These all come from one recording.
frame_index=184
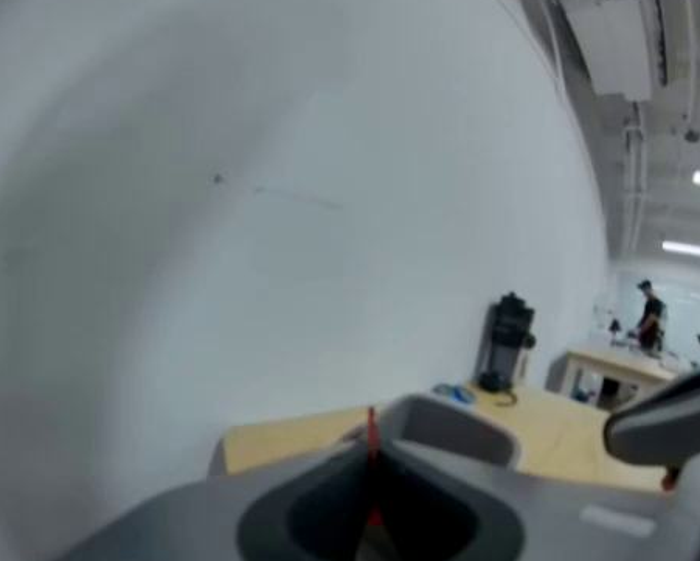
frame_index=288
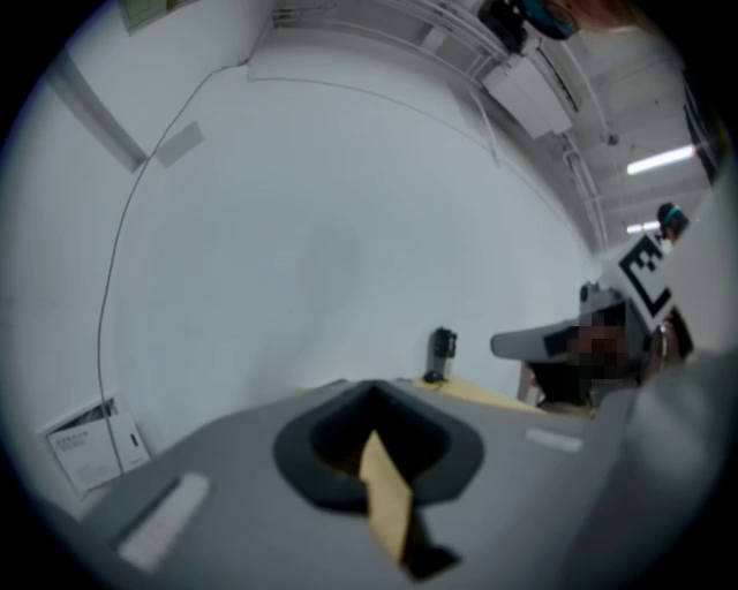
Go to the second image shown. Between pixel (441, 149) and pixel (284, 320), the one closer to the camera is pixel (284, 320).
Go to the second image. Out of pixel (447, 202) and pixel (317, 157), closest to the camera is pixel (317, 157).
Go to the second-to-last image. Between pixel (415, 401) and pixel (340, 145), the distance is 0.27 m.
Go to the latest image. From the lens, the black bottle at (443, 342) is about 0.58 m away.
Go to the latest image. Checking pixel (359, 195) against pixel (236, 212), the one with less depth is pixel (236, 212).
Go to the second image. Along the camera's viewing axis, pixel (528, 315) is 0.92 m out.
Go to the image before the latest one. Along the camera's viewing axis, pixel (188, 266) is 0.19 m out.
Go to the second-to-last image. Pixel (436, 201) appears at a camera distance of 0.35 m.
